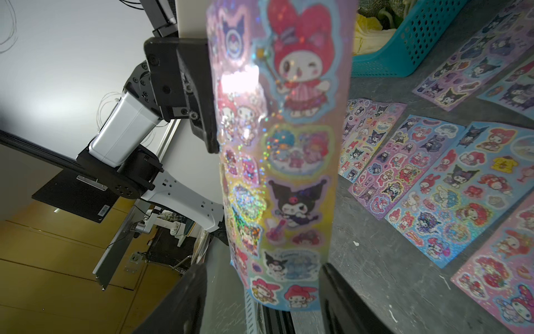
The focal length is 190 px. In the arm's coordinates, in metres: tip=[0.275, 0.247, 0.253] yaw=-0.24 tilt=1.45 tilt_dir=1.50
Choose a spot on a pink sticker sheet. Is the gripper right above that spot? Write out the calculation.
Pink sticker sheet: at (440, 91)
Going straight down, the gripper lands at: (287, 281)
Offset right in the image ≈ 0.169 m
Offset up in the image ≈ 0.273 m
Image right, in the arm's axes = (cos(yaw), sin(yaw)) = (cos(-0.24), sin(-0.24)) = (0.971, -0.238)
Image up, in the arm's axes = (-sin(yaw), cos(yaw)) = (0.238, 0.971)
Move = offset right · image right + offset up · image up = 0.169 · (0.971, -0.238) + 0.273 · (0.238, 0.971) = (0.229, 0.225) m
Goal = tip + move = (0.275, 0.247) + (0.229, 0.225) = (0.504, 0.472) m
Length of the move = √(0.229² + 0.225²) = 0.321 m
Lined up (within 0.02 m)? 0.321 ≥ 0.02, so no
